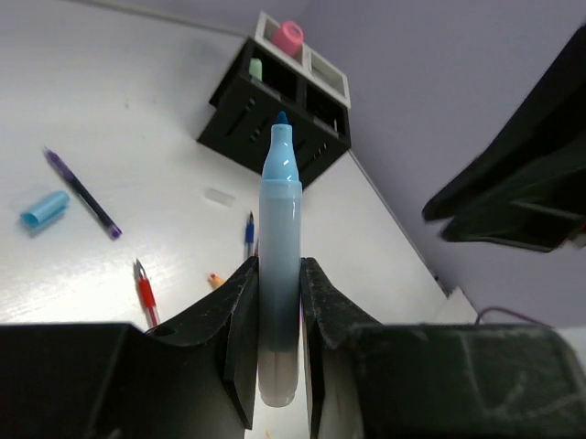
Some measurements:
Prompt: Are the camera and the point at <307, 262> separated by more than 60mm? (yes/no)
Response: Yes

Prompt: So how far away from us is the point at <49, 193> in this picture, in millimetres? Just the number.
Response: 353

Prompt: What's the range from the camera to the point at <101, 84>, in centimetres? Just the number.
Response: 46

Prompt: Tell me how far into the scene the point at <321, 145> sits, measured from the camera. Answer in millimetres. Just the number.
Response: 513

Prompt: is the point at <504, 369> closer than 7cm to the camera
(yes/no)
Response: Yes

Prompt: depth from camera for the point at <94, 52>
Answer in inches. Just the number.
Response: 19

